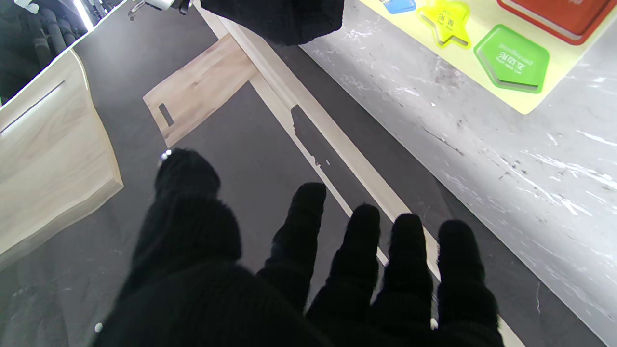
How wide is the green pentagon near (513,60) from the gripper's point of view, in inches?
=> about 1.8 inches
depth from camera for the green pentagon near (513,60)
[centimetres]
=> about 16.2 centimetres
